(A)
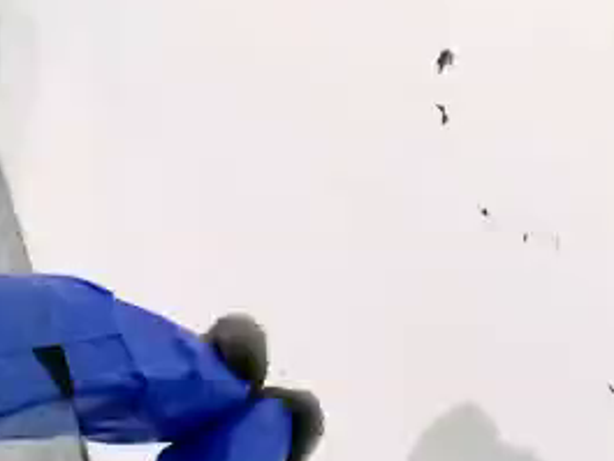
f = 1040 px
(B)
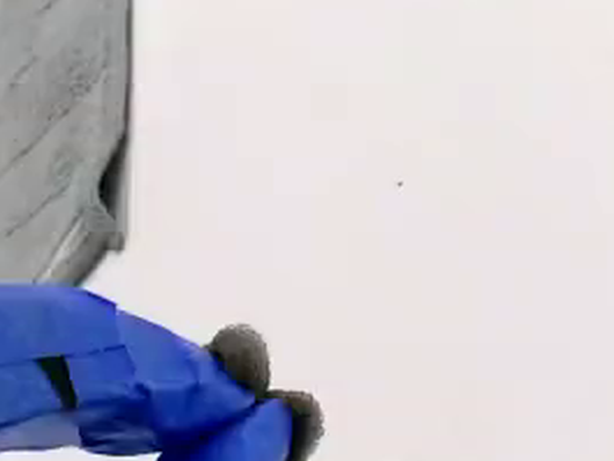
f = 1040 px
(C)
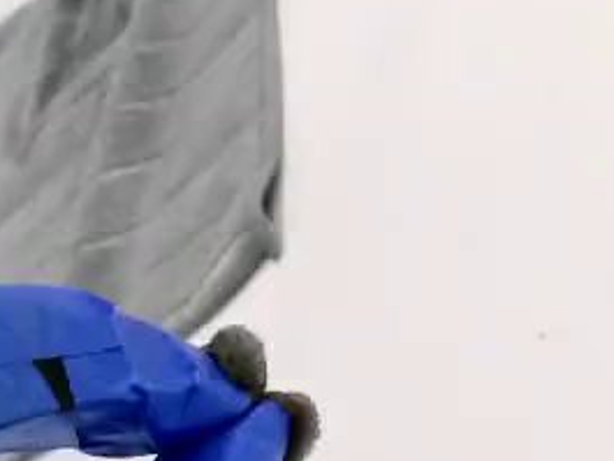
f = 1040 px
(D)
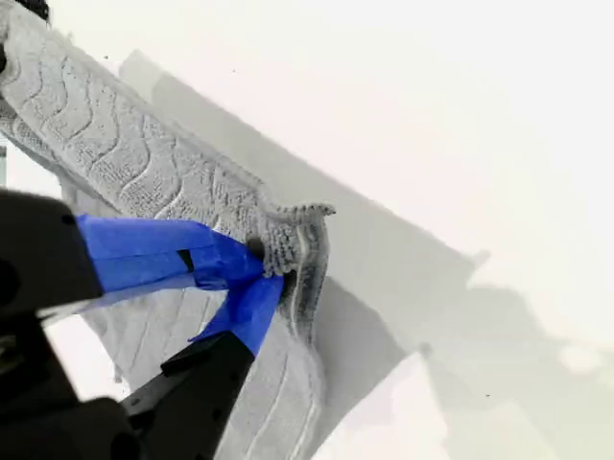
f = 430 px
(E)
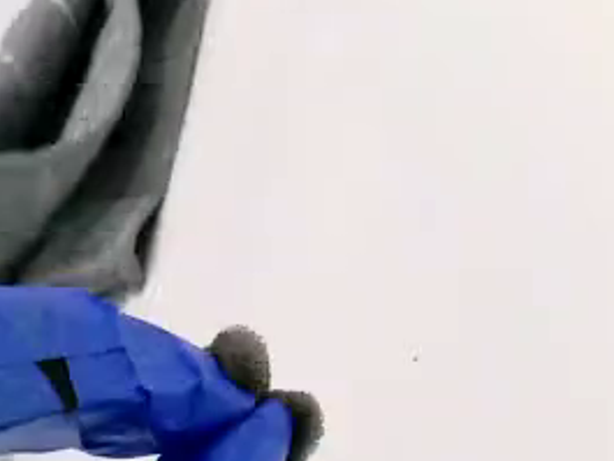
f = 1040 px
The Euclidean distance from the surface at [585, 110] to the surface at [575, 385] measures 4.6 cm.
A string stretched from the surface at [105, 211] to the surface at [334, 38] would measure 9.7 cm.
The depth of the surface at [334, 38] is 24.8 cm.
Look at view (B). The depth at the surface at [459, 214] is 15.4 cm.
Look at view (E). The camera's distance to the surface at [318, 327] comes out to 20.4 cm.
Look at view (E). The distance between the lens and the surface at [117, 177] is 31.3 cm.
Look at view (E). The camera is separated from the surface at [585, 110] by 16.5 cm.
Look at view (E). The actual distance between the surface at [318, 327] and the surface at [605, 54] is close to 7.5 cm.
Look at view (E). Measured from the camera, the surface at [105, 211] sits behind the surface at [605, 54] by 14.1 cm.
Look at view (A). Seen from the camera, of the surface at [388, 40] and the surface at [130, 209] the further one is the surface at [130, 209].
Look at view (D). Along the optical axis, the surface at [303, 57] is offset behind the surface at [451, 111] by 3.8 cm.
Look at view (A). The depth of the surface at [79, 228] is 30.8 cm.
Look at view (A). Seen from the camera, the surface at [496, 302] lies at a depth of 13.8 cm.
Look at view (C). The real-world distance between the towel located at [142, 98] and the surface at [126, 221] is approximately 4.6 cm.
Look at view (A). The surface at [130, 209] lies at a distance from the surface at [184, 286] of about 4.6 cm.
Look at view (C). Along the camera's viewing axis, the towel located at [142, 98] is 34.4 cm out.
